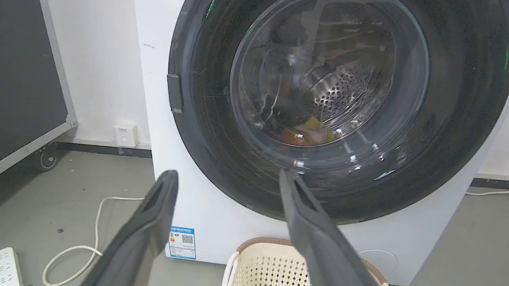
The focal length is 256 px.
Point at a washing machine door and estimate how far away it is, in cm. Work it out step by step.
Position in the image: (468, 110)
Edges: (171, 102), (505, 102)
Size in pixels = 505 - 171 = 334 px
Actual size ~ 48.9 cm
Depth = focal length * actual size / size in pixels = 256 * 48.9 / 334 = 37.5 cm
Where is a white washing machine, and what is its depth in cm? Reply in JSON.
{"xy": [213, 224], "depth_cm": 59.0}
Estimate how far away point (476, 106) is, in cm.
35.2
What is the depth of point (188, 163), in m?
0.52
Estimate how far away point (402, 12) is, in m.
0.34
